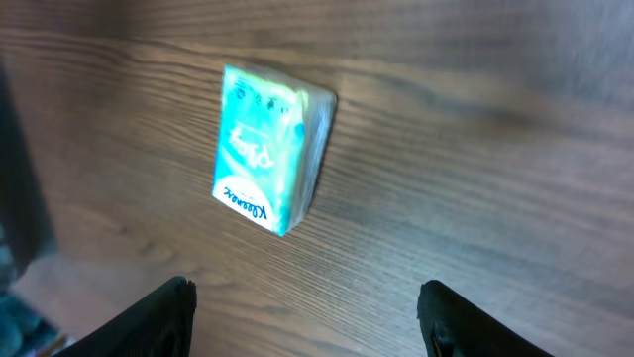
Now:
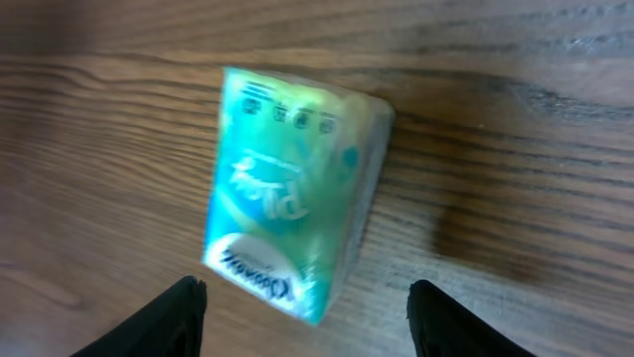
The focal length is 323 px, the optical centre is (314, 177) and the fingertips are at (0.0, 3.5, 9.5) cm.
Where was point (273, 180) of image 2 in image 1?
[254, 142]
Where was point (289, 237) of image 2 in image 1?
[264, 179]
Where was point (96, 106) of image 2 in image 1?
[132, 80]
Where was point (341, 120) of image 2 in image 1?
[293, 106]
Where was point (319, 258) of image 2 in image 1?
[282, 193]
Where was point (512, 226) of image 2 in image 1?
[409, 178]
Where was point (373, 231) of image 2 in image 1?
[325, 178]
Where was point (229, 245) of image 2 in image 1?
[227, 183]
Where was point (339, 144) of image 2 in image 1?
[291, 121]
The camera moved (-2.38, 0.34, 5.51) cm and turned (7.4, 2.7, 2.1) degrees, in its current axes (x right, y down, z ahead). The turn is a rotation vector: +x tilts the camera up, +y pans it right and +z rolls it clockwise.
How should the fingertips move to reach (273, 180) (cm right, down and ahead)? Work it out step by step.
In image 1: (254, 142)
Lens distortion: small
With the camera's turn undone = (254, 142) rotated by (-7.4, -2.7, -2.1) degrees = (238, 186)
Shift in x = 238 - 273 = -35 px
Pixels from centre = 238 - 314 = -76 px
Depth = (focal length * move right - pixels from centre * move ahead) / shift = (323 * (-2.38) - (-76) * 5.51) / (-35) = (-768.74 - (-418.76)) / (-35) = -349.98 / (-35) = 10.0 cm
Right of the camera = (x - centre x) * depth / focal length = (273 - 314) * 10.0 / 323 = -1.3 cm
Down from the camera = (y - centre y) * depth / focal length = (180 - 177) * 10.0 / 323 = 0.1 cm
From the fingertips = (right, down, depth) - fingertips = (-1.3, 0.1, 10.0) - (0.0, 3.5, 9.5) = (-1.3, -3.4, 0.5) cm
Between the fingers? no
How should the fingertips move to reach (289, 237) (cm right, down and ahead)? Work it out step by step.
In image 1: (264, 179)
Lens distortion: small
With the camera's turn undone = (264, 179) rotated by (-7.4, -2.7, -2.1) degrees = (249, 223)
Shift in x = 249 - 289 = -40 px
Pixels from centre = 249 - 314 = -65 px
Depth = (focal length * move right - pixels from centre * move ahead) / shift = (323 * (-2.38) - (-65) * 5.51) / (-40) = (-768.74 - (-358.15)) / (-40) = -410.59 / (-40) = 10.3 cm
Right of the camera = (x - centre x) * depth / focal length = (289 - 314) * 10.3 / 323 = -0.8 cm
Down from the camera = (y - centre y) * depth / focal length = (237 - 177) * 10.3 / 323 = 1.9 cm
From the fingertips = (right, down, depth) - fingertips = (-0.8, 1.9, 10.3) - (0.0, 3.5, 9.5) = (-0.8, -1.6, 0.8) cm
Between the fingers? maybe
